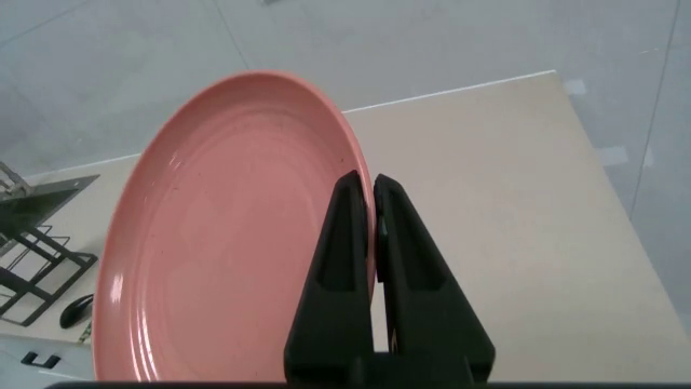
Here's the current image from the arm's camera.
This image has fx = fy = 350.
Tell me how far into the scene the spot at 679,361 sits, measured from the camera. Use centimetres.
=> 26 centimetres
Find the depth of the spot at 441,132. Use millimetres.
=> 599 millimetres
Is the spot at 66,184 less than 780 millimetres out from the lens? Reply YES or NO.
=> NO
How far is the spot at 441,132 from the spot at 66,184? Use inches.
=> 46 inches
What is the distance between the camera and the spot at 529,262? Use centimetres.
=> 36 centimetres
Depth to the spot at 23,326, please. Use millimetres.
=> 594 millimetres
